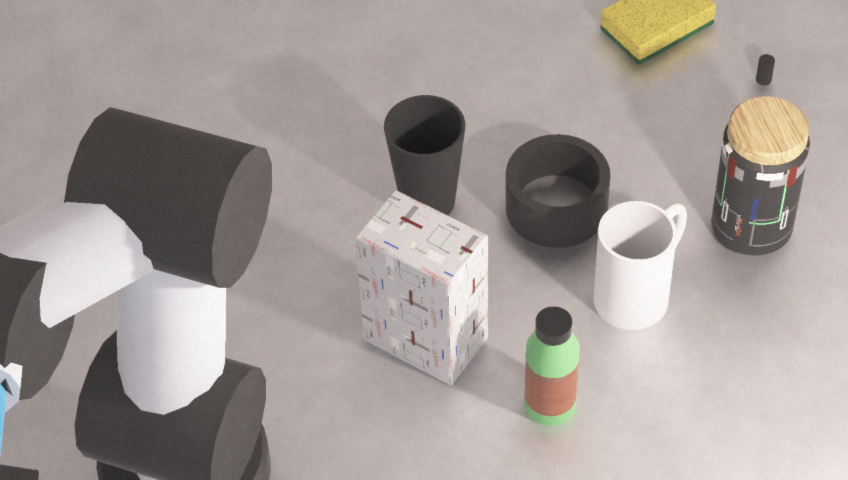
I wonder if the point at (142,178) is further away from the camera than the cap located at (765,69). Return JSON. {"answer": false}
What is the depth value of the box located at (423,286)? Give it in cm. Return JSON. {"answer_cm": 158}
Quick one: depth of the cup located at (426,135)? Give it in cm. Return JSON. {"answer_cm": 177}
